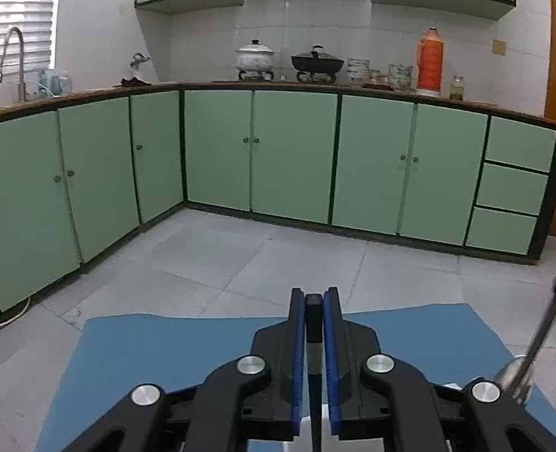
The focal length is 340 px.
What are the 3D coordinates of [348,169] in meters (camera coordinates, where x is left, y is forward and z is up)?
(-0.352, 1.676, 0.283)

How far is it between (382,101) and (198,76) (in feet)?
4.984

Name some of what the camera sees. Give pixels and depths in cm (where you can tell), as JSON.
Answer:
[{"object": "metal handle", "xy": [533, 349], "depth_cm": 14.0}, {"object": "dark-handled utensil", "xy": [314, 394]}, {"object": "blue mat", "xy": [180, 366], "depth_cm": 36.9}, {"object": "orange thermos", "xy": [430, 62], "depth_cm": 135.9}]

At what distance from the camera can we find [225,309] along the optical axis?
1.270 meters

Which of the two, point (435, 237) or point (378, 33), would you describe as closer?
point (435, 237)

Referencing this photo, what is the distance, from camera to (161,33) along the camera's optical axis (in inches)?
86.65

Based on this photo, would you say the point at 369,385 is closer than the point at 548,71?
Yes

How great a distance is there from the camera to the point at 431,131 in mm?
1439

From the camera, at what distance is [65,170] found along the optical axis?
1.218 meters

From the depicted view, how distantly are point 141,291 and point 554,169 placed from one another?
200.0cm

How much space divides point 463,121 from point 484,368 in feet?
4.428

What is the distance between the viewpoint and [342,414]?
0.217 feet

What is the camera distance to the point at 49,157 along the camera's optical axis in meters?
1.121

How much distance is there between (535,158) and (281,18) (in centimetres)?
177.7

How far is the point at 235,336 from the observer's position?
42.1cm

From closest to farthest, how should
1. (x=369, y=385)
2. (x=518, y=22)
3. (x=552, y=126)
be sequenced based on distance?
(x=369, y=385) < (x=552, y=126) < (x=518, y=22)

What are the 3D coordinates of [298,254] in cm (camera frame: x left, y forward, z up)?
(-10.0, 165.7, -13.9)

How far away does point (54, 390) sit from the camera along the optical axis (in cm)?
81.1
